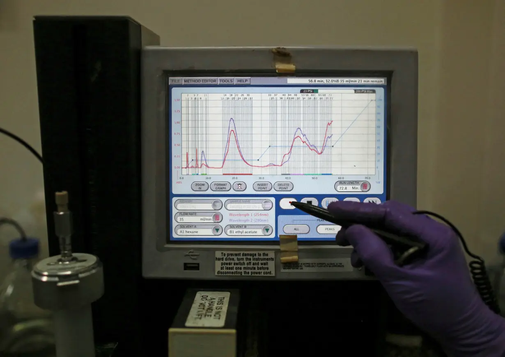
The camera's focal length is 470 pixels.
breadth of the computer monitor at x=268, y=154 = 32.2cm.
breadth of the touchscreen control panel at x=272, y=154 = 24.2cm.
breadth of the gray instrument housing at x=258, y=63 = 31.9cm.
